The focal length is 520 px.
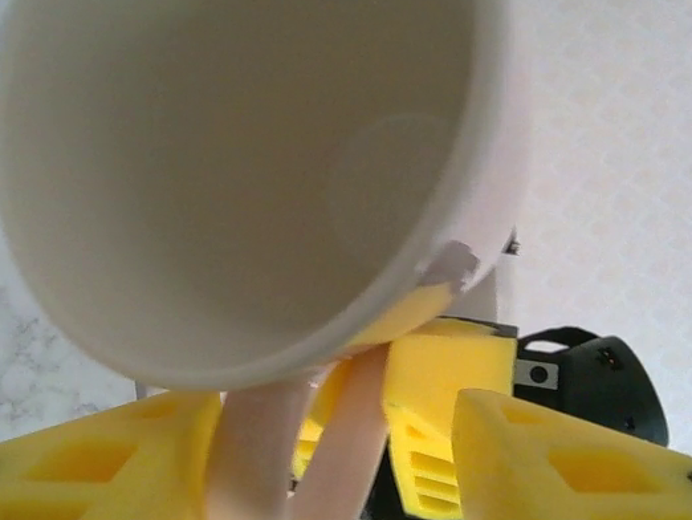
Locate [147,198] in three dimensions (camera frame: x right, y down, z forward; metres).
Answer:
(-0.038, -0.012, 0.099)

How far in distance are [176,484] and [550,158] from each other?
783mm

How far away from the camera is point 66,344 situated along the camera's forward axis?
0.53m

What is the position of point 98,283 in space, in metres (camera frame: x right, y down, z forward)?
(-0.040, 0.004, 0.082)

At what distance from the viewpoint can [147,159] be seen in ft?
0.33

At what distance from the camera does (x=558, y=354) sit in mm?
190

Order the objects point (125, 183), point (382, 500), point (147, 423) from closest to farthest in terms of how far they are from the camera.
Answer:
1. point (147, 423)
2. point (125, 183)
3. point (382, 500)

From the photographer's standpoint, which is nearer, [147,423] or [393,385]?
[147,423]

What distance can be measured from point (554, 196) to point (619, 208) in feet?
0.32

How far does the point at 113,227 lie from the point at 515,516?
0.08 meters

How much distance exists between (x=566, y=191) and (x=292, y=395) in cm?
76.6

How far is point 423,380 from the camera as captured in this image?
0.364 feet

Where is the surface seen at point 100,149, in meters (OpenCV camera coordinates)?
(-0.045, -0.020, 0.093)

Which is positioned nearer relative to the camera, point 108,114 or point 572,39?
point 108,114

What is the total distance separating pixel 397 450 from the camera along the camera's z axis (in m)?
0.12

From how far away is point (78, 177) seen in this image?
8.9 centimetres

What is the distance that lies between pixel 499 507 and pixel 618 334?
2.576 feet

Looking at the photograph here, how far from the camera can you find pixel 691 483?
0.06m

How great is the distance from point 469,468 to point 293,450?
0.03m

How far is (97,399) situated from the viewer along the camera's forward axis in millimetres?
577

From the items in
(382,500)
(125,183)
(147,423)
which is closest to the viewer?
(147,423)

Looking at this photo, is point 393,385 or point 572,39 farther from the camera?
point 572,39

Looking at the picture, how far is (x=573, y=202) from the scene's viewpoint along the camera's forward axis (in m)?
0.76
